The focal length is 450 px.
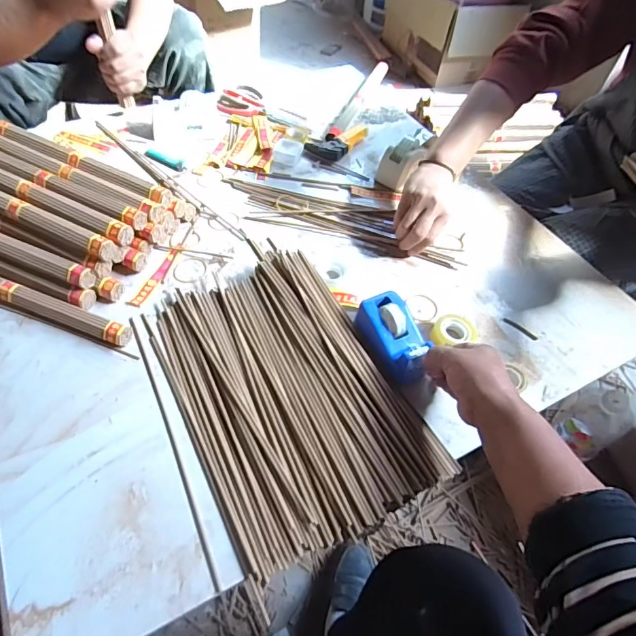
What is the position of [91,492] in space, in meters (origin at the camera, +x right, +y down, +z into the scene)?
(-0.218, 0.167, 0.414)

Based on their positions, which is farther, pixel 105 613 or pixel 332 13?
pixel 332 13

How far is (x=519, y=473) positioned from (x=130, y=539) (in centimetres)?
33.8

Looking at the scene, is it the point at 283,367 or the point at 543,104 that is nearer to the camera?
the point at 283,367

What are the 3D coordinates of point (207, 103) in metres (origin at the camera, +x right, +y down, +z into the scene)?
(-0.191, -0.369, 0.756)

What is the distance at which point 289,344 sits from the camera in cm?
50.5

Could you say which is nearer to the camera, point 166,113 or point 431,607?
point 431,607

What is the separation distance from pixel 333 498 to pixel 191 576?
14.0 cm

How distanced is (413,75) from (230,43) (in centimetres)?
78.4

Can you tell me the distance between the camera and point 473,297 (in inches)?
23.95

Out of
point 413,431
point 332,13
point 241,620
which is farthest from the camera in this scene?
point 332,13

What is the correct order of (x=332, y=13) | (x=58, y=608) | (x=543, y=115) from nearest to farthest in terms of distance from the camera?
(x=58, y=608)
(x=543, y=115)
(x=332, y=13)

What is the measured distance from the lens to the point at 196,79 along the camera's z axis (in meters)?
0.988

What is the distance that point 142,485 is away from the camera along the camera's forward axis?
0.424m

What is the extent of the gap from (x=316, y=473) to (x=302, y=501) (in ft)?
0.094

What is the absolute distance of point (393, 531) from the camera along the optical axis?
0.816 metres

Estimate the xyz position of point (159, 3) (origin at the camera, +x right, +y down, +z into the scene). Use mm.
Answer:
(-307, -605, 840)

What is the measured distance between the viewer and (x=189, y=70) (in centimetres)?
96.5

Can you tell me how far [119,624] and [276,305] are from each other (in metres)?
0.338

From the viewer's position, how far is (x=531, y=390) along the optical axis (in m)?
0.533

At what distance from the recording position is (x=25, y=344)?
19.71 inches

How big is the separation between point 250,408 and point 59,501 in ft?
0.652

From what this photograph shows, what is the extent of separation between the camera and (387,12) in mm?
1936
